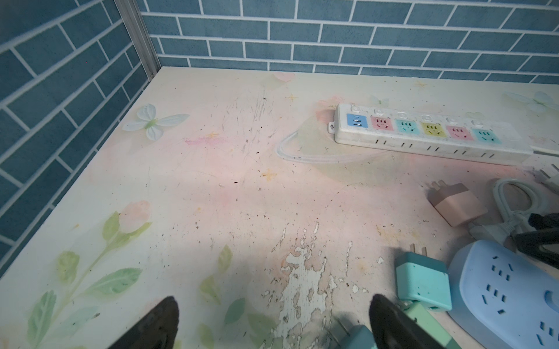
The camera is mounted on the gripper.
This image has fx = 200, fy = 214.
### From where the camera sits, does the surface at (106, 323) lie nearer than the surface at (448, 251)?
a) No
b) Yes
b)

### Is it the case that the surface at (384, 136) is closer to the camera than the surface at (141, 255)?
a) Yes
b) No
b)

### How far into the scene is the surface at (167, 270), counting from the camera?
a) 22.2 cm
b) 83.8 cm
c) 43.2 cm
a)

### is the surface at (247, 30) closer than 87 cm to the camera
a) No
b) Yes
b)

